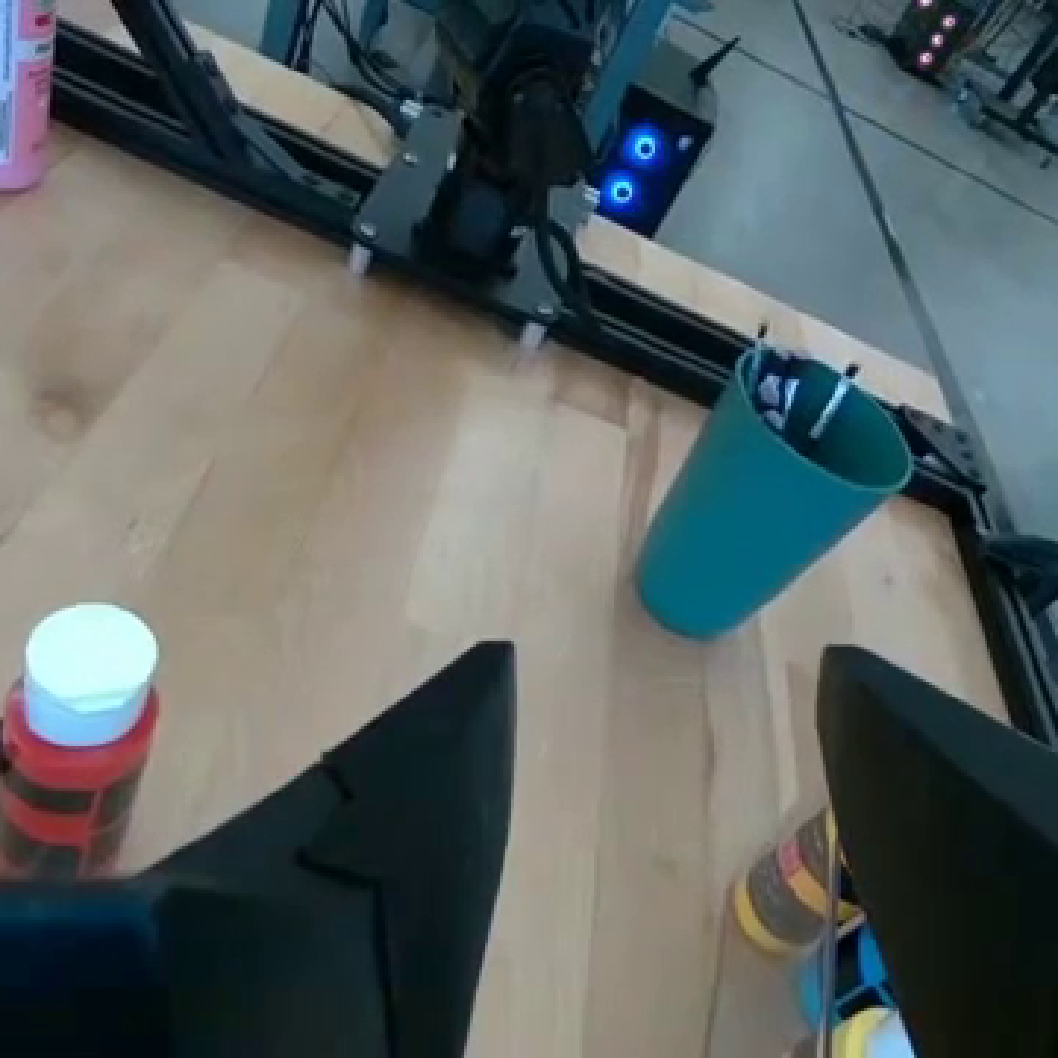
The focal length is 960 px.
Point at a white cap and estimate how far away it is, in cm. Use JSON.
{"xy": [95, 642], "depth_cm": 21.8}
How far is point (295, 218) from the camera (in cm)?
54.0
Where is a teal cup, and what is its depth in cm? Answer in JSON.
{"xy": [774, 495], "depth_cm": 38.1}
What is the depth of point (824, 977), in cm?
33.0
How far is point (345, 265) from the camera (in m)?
0.540
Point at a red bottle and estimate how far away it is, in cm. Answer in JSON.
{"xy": [80, 700], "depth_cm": 21.1}
